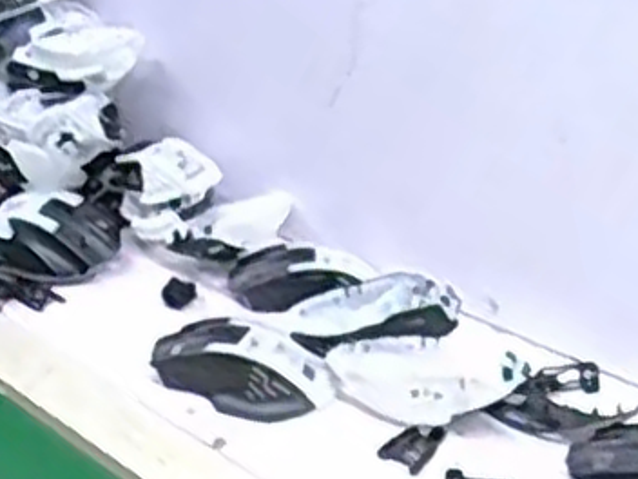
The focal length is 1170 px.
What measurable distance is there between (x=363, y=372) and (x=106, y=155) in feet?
1.136

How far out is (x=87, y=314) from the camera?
82.2cm

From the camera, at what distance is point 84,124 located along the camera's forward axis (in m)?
0.938

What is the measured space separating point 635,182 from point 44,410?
1.266ft

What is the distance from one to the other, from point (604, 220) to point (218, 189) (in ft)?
1.009

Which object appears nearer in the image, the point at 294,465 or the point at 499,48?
the point at 294,465

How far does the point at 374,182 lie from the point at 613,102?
194 mm

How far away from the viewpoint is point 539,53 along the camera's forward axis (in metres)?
0.761

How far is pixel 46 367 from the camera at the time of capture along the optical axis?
2.461 feet

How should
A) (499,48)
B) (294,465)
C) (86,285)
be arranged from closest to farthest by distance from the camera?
(294,465), (499,48), (86,285)

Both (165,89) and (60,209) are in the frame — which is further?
(165,89)

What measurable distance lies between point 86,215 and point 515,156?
32.2 centimetres

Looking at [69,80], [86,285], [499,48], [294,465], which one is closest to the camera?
[294,465]

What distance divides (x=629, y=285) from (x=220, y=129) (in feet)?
1.190

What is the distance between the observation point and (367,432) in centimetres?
69.8

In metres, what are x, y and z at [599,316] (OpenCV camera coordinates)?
(0.177, 0.049, 0.777)

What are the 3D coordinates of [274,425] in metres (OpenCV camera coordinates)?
(-0.027, 0.111, 0.700)

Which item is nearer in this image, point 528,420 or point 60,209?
point 528,420

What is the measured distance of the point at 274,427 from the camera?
69.9cm

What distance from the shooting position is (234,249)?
85.8 cm

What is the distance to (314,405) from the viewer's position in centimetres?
71.9

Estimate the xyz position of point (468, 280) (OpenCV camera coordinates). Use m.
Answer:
(0.103, 0.029, 0.839)

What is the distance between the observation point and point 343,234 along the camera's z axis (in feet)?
2.950
